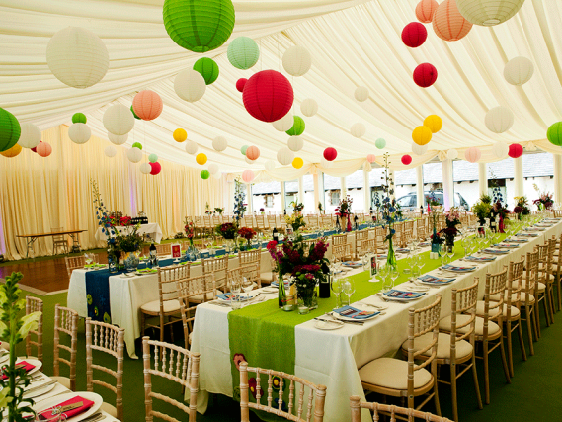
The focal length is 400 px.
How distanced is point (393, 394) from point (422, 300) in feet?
2.72

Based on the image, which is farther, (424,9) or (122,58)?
(122,58)

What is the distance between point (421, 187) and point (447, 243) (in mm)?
10866

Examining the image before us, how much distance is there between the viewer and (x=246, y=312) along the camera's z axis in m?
2.80

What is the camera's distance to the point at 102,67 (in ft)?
10.9

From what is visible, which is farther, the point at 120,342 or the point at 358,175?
the point at 358,175

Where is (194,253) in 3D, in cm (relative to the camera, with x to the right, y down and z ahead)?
(-119, 58, 555)

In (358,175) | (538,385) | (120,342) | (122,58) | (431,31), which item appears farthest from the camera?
(358,175)

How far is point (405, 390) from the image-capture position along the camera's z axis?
7.44 feet

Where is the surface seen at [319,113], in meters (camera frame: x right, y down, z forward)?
(0.96, -2.44, 10.08)

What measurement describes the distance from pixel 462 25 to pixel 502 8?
54.9 inches

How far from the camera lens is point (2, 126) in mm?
4132

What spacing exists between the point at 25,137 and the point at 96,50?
399 cm

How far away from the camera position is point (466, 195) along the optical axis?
1398 cm

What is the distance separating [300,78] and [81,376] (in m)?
6.95

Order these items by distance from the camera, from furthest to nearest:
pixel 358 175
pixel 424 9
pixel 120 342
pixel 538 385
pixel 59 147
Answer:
pixel 358 175
pixel 59 147
pixel 424 9
pixel 538 385
pixel 120 342

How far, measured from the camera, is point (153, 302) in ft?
14.8

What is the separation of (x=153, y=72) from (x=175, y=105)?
3.42 m

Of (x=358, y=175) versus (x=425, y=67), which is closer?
(x=425, y=67)

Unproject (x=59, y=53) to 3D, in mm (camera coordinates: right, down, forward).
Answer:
(-1715, -1217, 3135)

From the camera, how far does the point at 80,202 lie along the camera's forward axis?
46.6 feet

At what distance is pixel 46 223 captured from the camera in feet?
43.7

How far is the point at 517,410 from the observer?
281 cm
